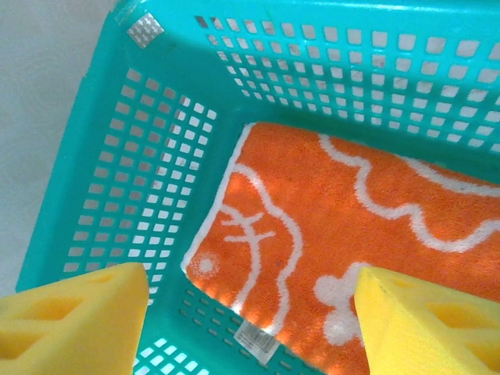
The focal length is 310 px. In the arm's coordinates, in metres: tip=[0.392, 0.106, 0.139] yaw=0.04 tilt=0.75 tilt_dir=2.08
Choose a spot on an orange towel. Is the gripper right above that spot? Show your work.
Orange towel: at (351, 219)
Going straight down, the gripper lands at: (318, 255)
Error right in the picture ≈ 0.021 m
Error up in the picture ≈ 0.022 m
Picture right, in the arm's axes = (cos(yaw), sin(yaw)) = (cos(0.04), sin(0.04)) = (0.999, 0.040)
Picture up, in the arm's axes = (-sin(yaw), cos(yaw)) = (-0.040, 0.999)
Move = error right × picture right + error up × picture up = 0.021 × (0.999, 0.040) + 0.022 × (-0.040, 0.999) = (0.020, 0.023) m
Goal = tip + move = (0.392, 0.106) + (0.020, 0.023) = (0.412, 0.129) m
Distance to move = √(0.020² + 0.023²) = 0.030 m
Lined up (within 0.02 m)? 0.030 ≥ 0.02, so no
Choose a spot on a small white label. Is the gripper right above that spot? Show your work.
Small white label: at (256, 340)
Going straight down, the gripper lands at: (318, 255)
Error right in the picture ≈ -0.044 m
Error up in the picture ≈ -0.059 m
Picture right, in the arm's axes = (cos(yaw), sin(yaw)) = (cos(0.04), sin(0.04)) = (0.999, 0.040)
Picture up, in the arm's axes = (-sin(yaw), cos(yaw)) = (-0.040, 0.999)
Move = error right × picture right + error up × picture up = -0.044 × (0.999, 0.040) + (-0.059) × (-0.040, 0.999) = (-0.042, -0.061) m
Goal = tip + move = (0.392, 0.106) + (-0.042, -0.061) = (0.350, 0.045) m
Distance to move = √((-0.042)² + (-0.061)²) = 0.074 m
Lined up (within 0.02 m)? 0.074 ≥ 0.02, so no
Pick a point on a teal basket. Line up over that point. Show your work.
Teal basket: at (117, 195)
Going straight down, the gripper lands at: (318, 255)
Error right in the picture ≈ -0.121 m
Error up in the picture ≈ 0.037 m
Picture right, in the arm's axes = (cos(yaw), sin(yaw)) = (cos(0.04), sin(0.04)) = (0.999, 0.040)
Picture up, in the arm's axes = (-sin(yaw), cos(yaw)) = (-0.040, 0.999)
Move = error right × picture right + error up × picture up = -0.121 × (0.999, 0.040) + 0.037 × (-0.040, 0.999) = (-0.122, 0.032) m
Goal = tip + move = (0.392, 0.106) + (-0.122, 0.032) = (0.270, 0.138) m
Distance to move = √((-0.122)² + 0.032²) = 0.126 m
Lined up to begin with (within 0.02 m)? 0.126 ≥ 0.02, so no
